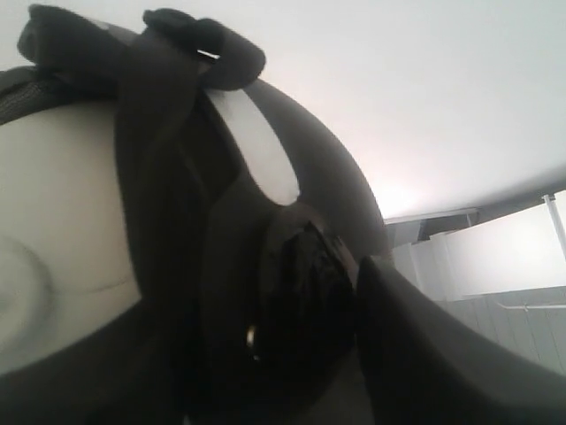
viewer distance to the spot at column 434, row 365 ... 67mm
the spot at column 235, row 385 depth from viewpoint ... 93mm
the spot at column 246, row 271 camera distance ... 100mm
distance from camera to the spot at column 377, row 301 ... 91mm
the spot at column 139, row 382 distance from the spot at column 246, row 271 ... 44mm
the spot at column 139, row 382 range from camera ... 58mm
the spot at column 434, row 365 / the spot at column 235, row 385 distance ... 45mm
